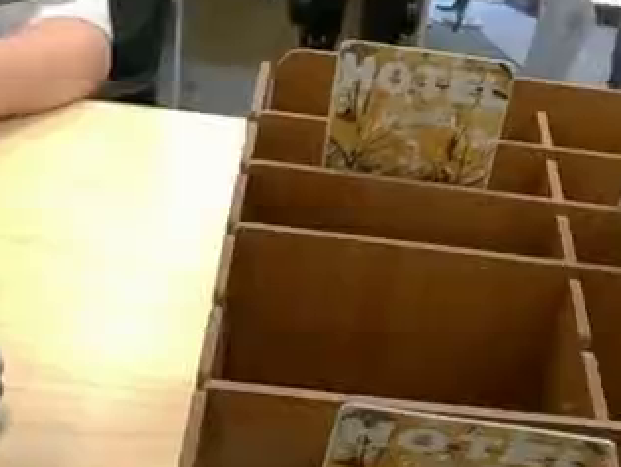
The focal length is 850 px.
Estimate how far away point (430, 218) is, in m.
0.216
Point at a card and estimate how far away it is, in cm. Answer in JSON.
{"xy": [420, 99], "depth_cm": 21.5}
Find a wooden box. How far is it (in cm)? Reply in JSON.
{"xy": [513, 303], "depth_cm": 20.3}
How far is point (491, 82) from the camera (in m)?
0.213
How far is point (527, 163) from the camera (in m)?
0.233
